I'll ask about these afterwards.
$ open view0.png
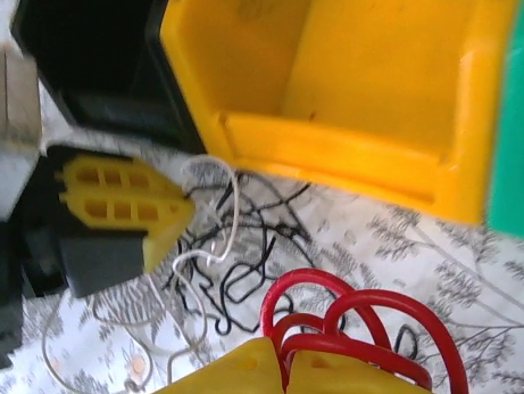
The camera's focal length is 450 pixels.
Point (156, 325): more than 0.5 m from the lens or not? No
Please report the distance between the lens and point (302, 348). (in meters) Maybe 0.084 m.
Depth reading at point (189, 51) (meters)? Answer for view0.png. The depth is 0.171 m.
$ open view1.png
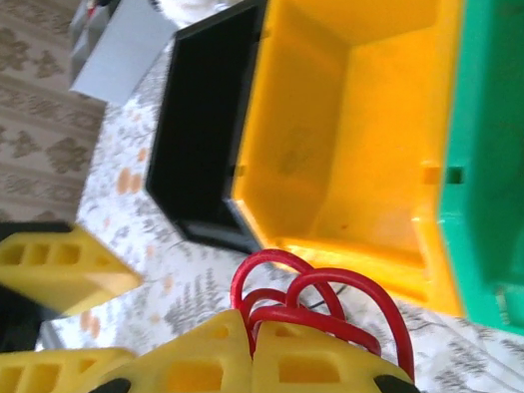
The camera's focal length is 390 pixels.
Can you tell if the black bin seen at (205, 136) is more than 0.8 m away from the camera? No
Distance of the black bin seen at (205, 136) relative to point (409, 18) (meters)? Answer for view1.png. Straight line: 0.189 m.
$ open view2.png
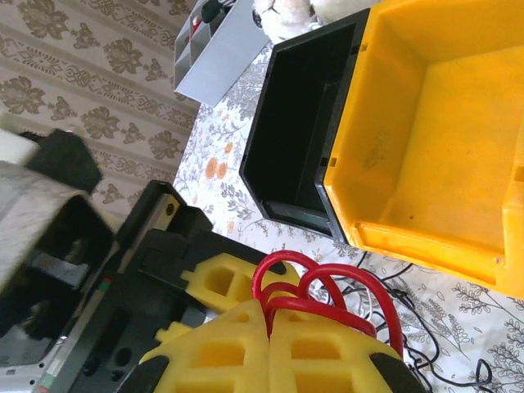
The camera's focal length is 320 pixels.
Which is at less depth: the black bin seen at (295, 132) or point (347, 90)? The closer one is point (347, 90).
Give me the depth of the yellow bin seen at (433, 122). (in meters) Estimated at 0.257 m.
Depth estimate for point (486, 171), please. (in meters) I'd say 0.219 m.
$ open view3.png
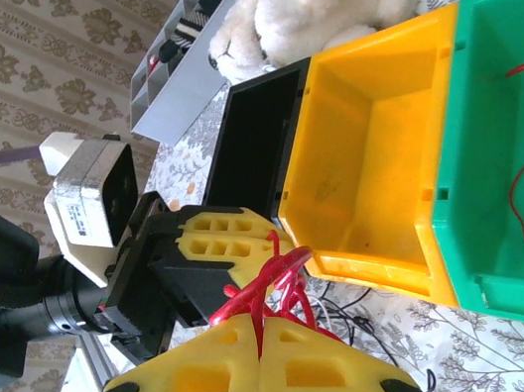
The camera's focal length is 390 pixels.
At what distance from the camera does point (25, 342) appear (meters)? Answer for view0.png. The depth is 0.319 m.
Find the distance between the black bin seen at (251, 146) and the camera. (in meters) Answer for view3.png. The depth is 0.419 m.
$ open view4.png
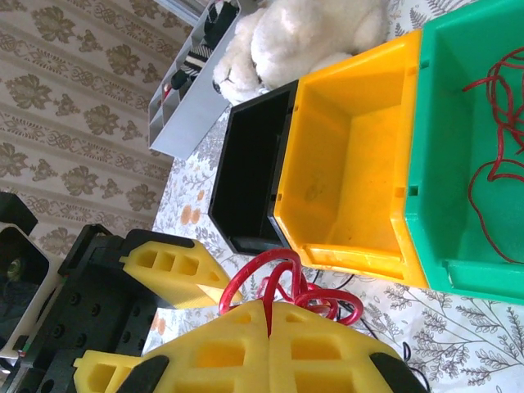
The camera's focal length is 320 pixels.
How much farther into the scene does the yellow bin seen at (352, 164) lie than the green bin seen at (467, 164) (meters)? I'd say 0.093 m.
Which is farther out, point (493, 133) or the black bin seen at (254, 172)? That would be the black bin seen at (254, 172).
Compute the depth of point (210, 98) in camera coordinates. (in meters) I'd estimate 0.560 m.
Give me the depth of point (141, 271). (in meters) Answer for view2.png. It's about 0.123 m away.
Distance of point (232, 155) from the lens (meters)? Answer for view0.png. The depth is 0.196 m.
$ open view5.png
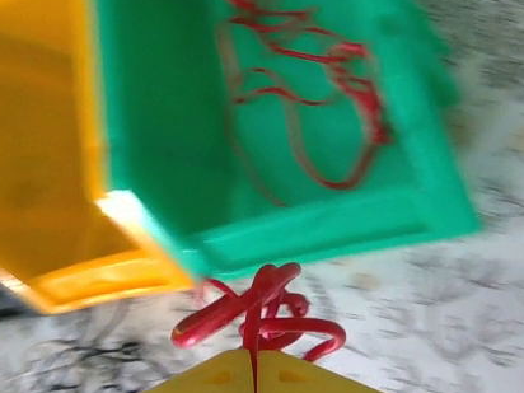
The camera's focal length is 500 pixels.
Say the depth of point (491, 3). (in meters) About 0.192 m from the camera.
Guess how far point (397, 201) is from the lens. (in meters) It's roughly 0.165 m from the lens.
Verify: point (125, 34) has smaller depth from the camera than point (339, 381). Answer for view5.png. No
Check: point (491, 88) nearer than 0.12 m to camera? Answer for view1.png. No
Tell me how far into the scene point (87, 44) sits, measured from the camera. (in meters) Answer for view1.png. Roughly 0.529 m.
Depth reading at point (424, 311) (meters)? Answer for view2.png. Estimated at 0.232 m.
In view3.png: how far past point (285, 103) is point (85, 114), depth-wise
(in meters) Close to 0.315 m.
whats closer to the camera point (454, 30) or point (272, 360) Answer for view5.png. That would be point (272, 360).
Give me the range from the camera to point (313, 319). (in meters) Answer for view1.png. Depth: 0.080 m.
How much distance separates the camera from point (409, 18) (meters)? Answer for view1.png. Looks like 0.238 m.
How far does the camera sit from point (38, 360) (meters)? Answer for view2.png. It's roughly 0.108 m from the lens.
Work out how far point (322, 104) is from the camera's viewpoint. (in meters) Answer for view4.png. Roughly 0.317 m.
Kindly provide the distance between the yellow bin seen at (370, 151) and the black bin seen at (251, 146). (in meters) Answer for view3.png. The distance is about 0.132 m.
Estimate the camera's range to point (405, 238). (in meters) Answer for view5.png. Roughly 0.174 m.
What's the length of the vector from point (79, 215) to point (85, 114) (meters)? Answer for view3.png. Straight line: 0.617 m.
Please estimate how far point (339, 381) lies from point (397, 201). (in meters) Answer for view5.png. My estimate is 0.097 m.
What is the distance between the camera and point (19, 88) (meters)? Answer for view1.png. Close to 0.616 m.
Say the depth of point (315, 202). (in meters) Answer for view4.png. Estimated at 0.309 m.
